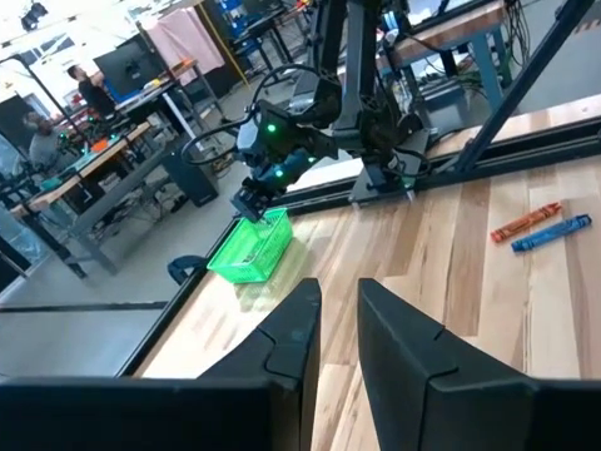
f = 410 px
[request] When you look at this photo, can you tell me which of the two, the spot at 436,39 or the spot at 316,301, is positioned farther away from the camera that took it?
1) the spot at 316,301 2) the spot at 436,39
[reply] 2
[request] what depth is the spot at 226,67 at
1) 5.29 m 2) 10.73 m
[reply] 1
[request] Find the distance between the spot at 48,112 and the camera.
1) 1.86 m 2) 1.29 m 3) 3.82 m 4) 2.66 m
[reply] 3
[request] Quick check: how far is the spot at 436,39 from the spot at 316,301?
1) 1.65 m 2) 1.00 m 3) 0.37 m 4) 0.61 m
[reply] 1
